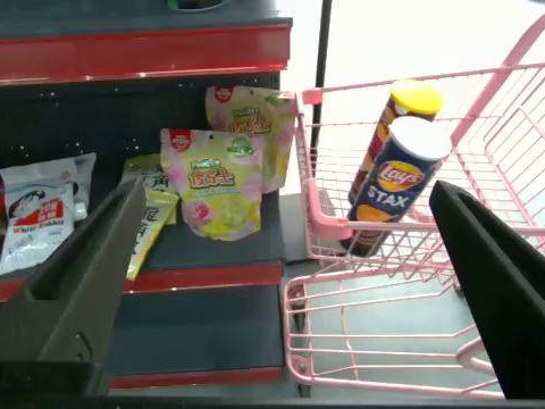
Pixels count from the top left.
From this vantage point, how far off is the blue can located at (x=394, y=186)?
0.450 m.
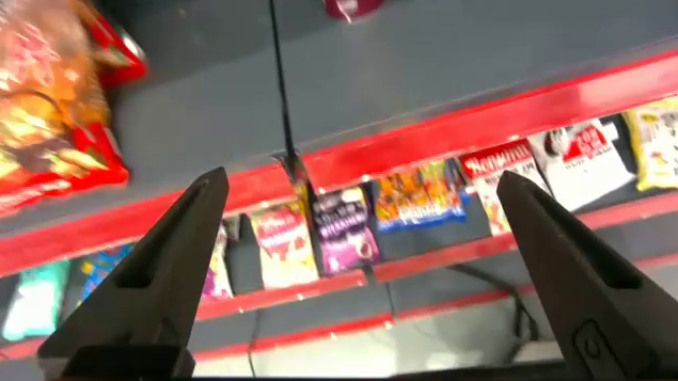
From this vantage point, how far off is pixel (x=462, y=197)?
0.662 m.
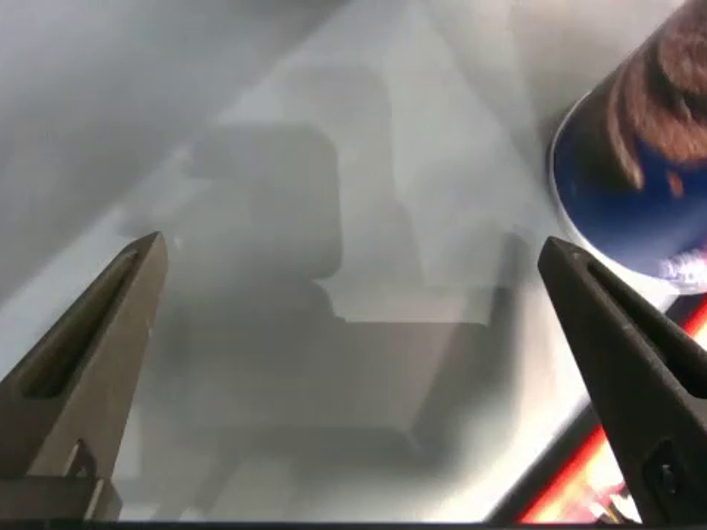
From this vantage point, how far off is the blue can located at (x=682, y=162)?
0.106 m.
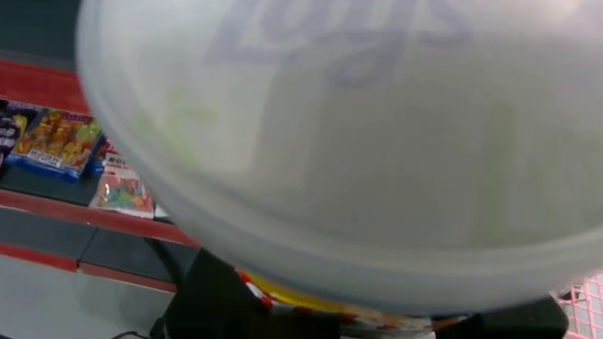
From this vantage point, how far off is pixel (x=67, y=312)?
1.074 m.
